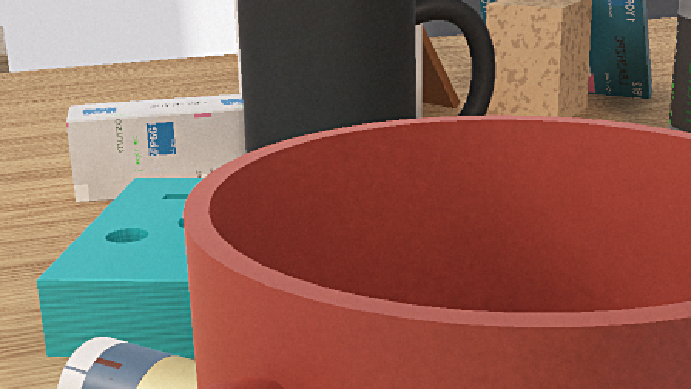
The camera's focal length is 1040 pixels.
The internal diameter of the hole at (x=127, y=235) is 0.014 metres.
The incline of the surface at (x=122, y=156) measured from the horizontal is 90 deg.
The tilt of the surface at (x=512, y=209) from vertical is 0 deg.
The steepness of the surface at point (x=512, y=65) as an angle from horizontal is 90 deg.
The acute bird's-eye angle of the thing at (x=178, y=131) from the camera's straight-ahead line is 79 deg.
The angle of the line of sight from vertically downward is 72 deg.
